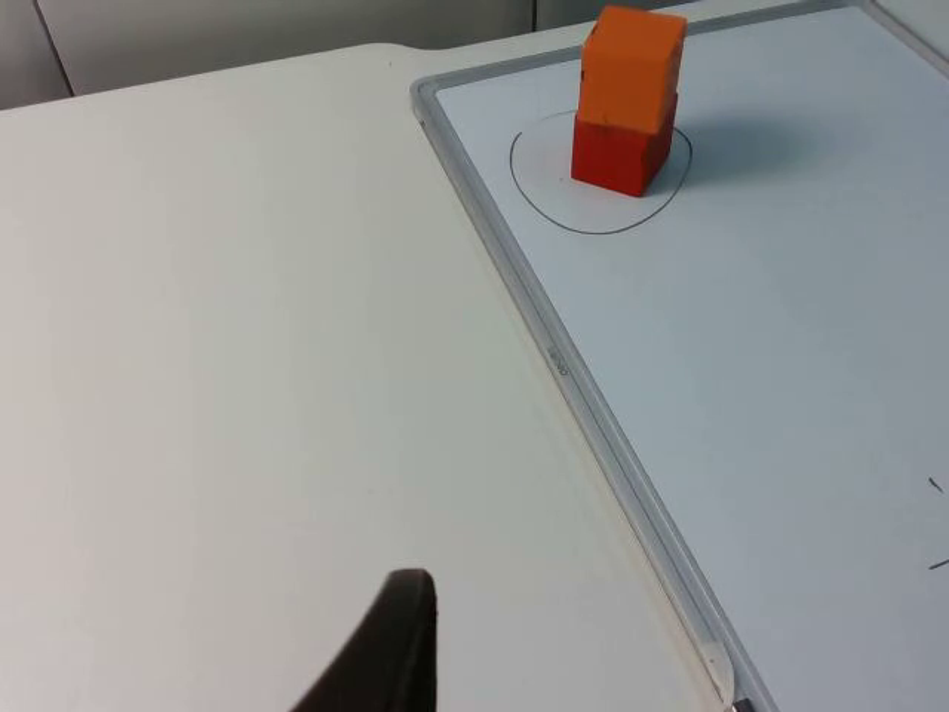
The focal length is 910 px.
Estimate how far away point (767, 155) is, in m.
0.62
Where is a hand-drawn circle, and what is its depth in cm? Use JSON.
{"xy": [584, 208], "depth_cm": 59.0}
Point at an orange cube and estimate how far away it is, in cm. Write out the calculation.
Position in the image: (630, 58)
Edges: (581, 61), (676, 77)
Size in pixels = √((676 - 581)² + (77 - 61)²) = 96 px
Real size ≈ 5.7 cm
Distance from the camera = focal length × real size / size in pixels = 910 × 5.7 / 96 = 54.0 cm
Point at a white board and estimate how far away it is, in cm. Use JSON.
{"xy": [759, 333], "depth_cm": 51.6}
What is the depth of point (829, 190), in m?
0.60
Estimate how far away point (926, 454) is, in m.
0.46
